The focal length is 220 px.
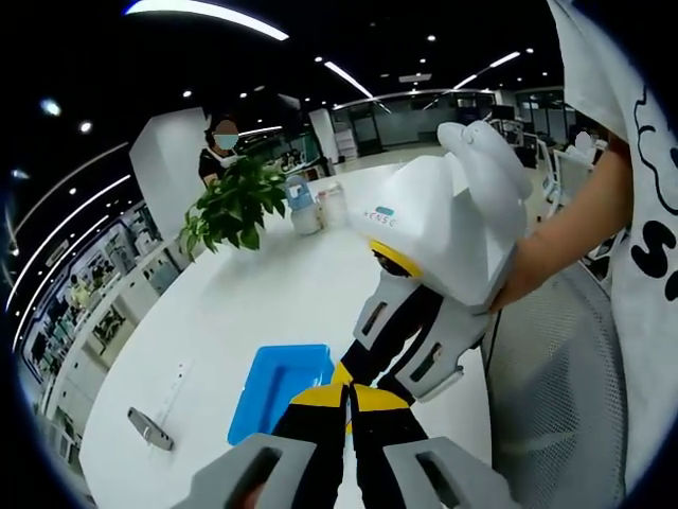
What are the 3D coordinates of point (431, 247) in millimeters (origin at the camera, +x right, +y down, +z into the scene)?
(28, -8, 72)

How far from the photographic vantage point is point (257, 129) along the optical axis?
13.340 ft

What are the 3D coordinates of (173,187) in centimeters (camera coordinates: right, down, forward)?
(-226.2, -108.9, 203.2)

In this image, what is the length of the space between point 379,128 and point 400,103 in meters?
0.93

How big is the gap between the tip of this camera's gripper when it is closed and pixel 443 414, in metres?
0.19

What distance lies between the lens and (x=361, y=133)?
4889mm

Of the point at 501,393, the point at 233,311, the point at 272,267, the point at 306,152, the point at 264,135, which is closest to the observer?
the point at 501,393

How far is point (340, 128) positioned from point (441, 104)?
8.912 ft

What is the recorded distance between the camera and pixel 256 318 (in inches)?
18.15

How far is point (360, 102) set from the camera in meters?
4.40

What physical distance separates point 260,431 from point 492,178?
366 millimetres

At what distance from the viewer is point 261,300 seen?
512mm

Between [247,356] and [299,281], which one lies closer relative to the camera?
[247,356]

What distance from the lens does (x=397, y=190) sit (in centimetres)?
8.4

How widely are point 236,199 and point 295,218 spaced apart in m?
0.23

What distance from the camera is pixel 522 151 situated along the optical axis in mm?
2472

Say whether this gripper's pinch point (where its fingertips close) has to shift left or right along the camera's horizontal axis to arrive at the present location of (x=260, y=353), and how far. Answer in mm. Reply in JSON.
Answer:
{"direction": "left", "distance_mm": 142}

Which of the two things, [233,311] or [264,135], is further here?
[264,135]

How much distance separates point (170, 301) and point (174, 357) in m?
0.38

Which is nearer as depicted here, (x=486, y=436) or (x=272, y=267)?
(x=486, y=436)

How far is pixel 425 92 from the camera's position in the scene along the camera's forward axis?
3997 mm

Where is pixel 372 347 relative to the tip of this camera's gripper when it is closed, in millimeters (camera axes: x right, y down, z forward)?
(12, -8, 27)

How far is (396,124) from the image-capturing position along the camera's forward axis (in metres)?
4.66

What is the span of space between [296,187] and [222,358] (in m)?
0.55

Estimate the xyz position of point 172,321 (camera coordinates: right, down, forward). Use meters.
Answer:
(-0.584, 0.164, 0.548)

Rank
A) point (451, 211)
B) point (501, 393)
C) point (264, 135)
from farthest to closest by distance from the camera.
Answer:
point (264, 135) > point (501, 393) > point (451, 211)

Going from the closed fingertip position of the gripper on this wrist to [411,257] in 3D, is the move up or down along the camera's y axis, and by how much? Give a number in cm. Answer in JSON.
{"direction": "up", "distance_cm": 6.4}
